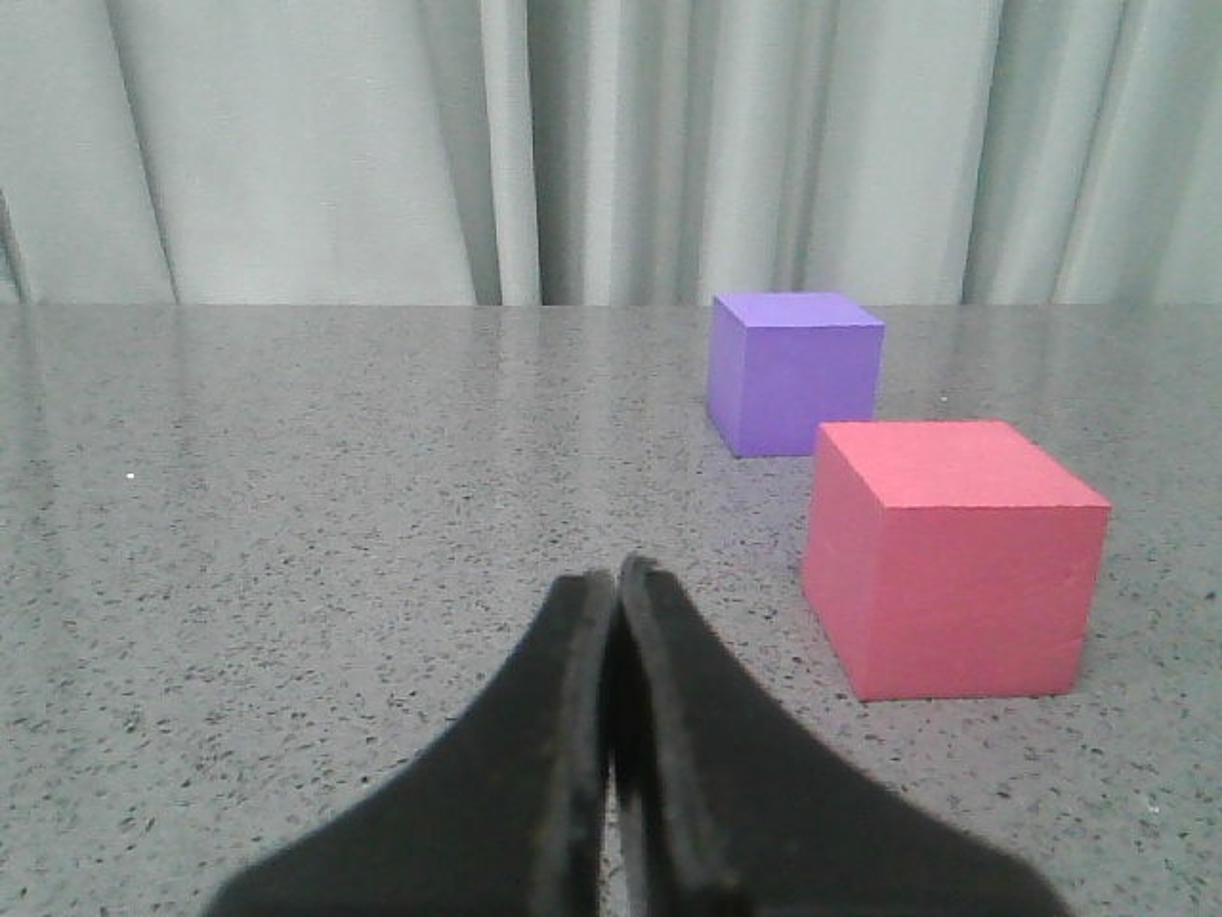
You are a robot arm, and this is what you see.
What's the grasp width for the purple cube at (795, 358)? Tell me briefly. About 3.1 inches.
Teleop here, how wide is the pink-red cube at (957, 543) so I can set the jaws? Tell me briefly. Approximately 3.3 inches.
Which one is more in the foreground, the purple cube at (795, 358) or the pink-red cube at (957, 543)? Tell me briefly. The pink-red cube, it seems.
